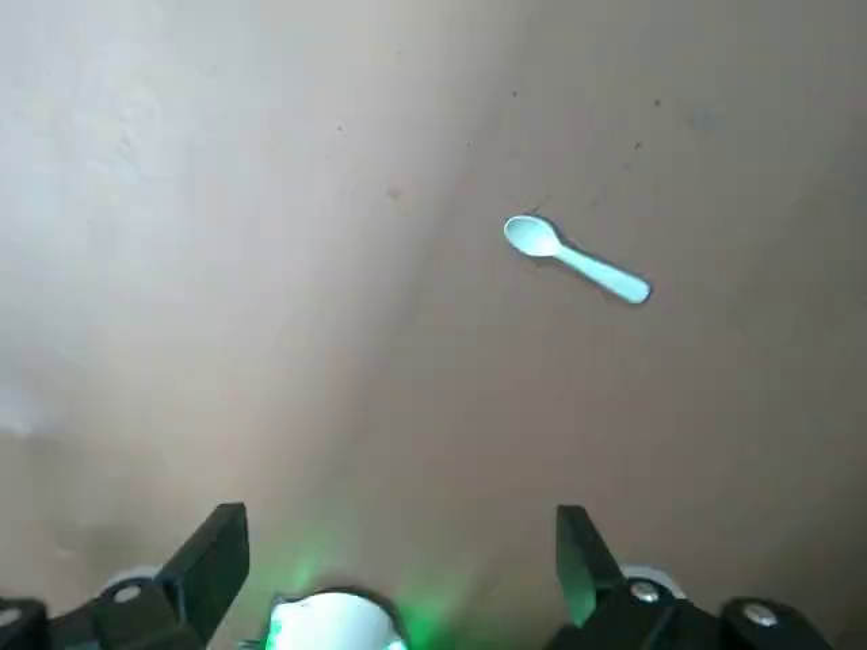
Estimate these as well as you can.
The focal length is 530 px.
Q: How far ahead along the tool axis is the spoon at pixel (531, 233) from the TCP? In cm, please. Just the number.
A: 35.9
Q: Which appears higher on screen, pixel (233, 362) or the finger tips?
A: pixel (233, 362)
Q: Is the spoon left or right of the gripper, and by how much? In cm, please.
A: 9.9 to the right
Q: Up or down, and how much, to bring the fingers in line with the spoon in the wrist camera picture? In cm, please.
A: 10.3 up
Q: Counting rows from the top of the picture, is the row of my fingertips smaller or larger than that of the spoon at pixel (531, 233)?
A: larger
